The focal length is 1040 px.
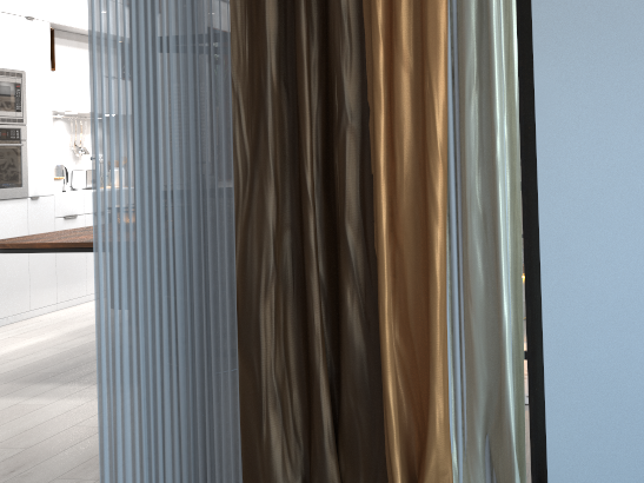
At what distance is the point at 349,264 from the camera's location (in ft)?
9.88

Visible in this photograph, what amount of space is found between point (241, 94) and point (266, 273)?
0.52m

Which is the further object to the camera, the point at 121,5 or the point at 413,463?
the point at 121,5

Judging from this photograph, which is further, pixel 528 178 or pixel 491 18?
pixel 528 178

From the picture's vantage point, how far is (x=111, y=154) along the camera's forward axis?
3.29m

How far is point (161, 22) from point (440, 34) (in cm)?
90

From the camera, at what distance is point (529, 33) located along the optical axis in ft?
10.3

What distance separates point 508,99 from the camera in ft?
9.53

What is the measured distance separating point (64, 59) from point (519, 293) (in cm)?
729

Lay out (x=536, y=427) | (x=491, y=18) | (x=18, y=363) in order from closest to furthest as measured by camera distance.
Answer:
1. (x=491, y=18)
2. (x=536, y=427)
3. (x=18, y=363)

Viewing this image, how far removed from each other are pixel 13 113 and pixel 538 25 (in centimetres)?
619

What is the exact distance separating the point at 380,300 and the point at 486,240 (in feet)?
1.12

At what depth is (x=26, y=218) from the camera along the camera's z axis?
28.0ft

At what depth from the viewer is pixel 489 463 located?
3.01m

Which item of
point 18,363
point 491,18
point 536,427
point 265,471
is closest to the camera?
point 491,18

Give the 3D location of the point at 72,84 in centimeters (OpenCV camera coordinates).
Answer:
(-223, -142, 954)

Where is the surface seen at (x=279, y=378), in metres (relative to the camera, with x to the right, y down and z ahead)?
(-0.12, 0.38, 3.03)

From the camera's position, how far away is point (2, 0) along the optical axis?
8.17 m

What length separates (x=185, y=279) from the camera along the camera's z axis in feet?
10.8

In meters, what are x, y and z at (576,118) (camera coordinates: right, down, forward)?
(0.72, -0.35, 2.91)

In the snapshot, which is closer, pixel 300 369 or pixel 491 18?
pixel 491 18

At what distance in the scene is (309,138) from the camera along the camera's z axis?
9.76ft

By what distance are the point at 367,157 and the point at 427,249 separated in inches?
12.7
